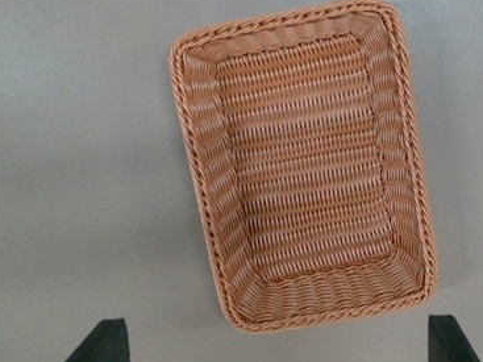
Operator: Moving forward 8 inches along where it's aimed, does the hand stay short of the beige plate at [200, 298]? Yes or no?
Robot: not in view
